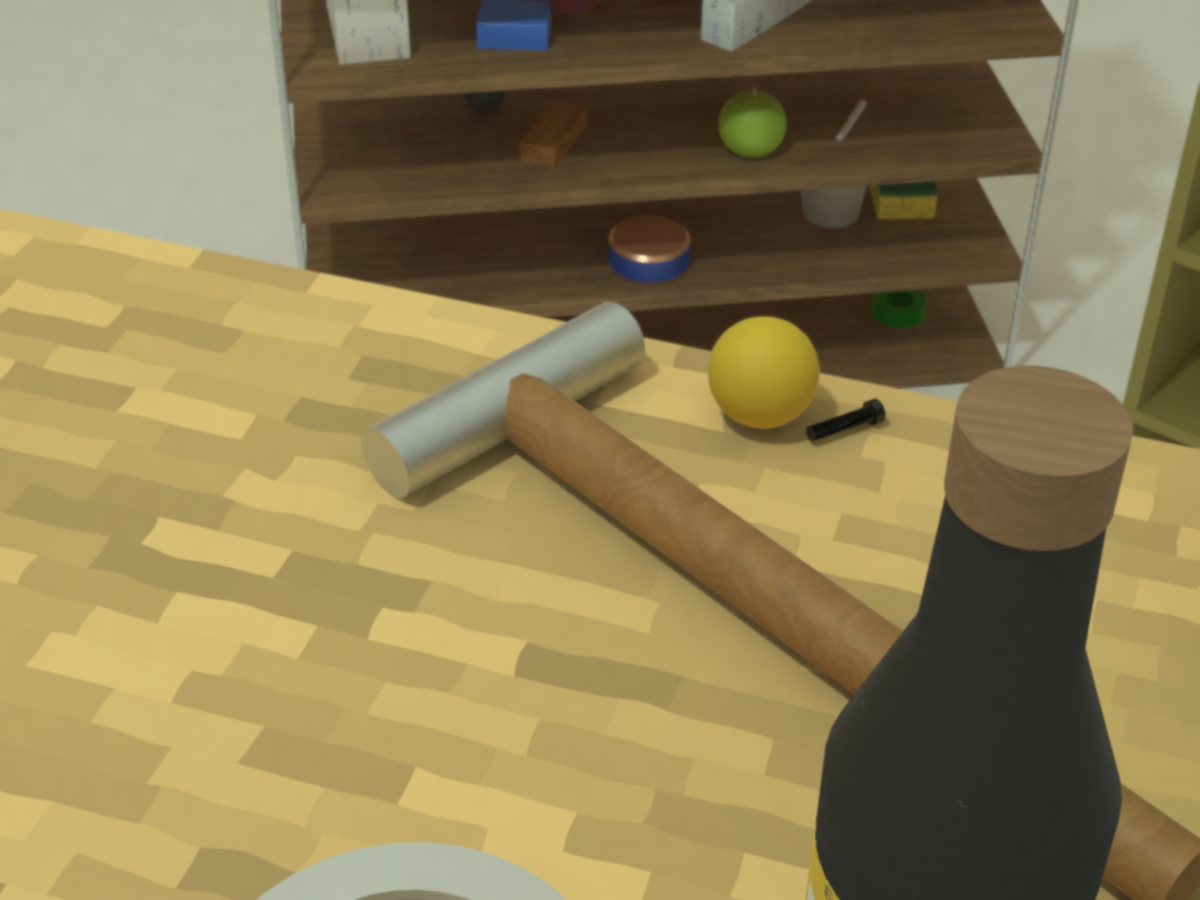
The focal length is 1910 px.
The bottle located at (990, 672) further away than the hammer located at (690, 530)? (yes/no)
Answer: no
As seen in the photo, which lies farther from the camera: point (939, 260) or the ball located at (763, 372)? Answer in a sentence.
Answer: Point (939, 260) is farther.
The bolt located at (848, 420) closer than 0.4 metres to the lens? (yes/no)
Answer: no
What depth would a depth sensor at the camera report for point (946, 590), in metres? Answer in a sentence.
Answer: I'd estimate 0.345 metres.
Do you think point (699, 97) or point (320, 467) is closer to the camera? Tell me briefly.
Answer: Closer: point (320, 467)
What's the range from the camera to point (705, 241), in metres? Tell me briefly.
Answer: About 2.044 metres from the camera.
